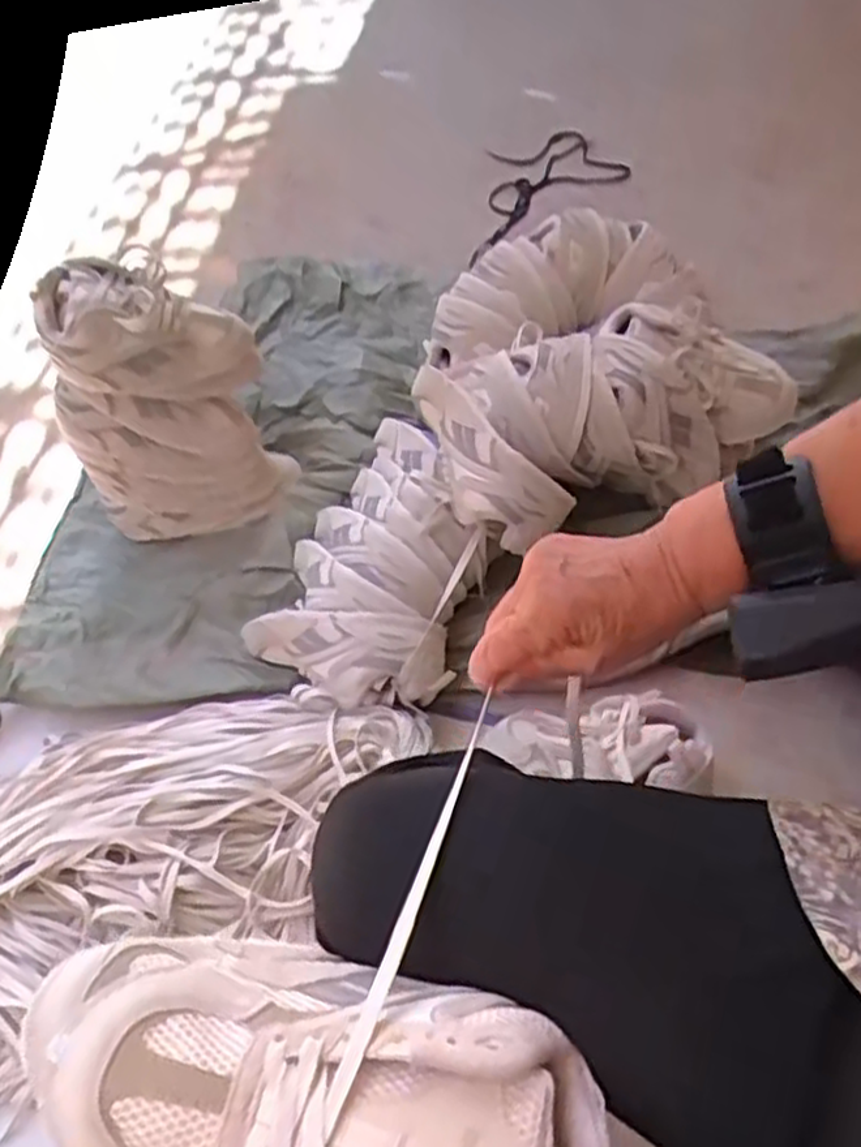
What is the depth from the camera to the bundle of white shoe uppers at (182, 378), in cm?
102.6
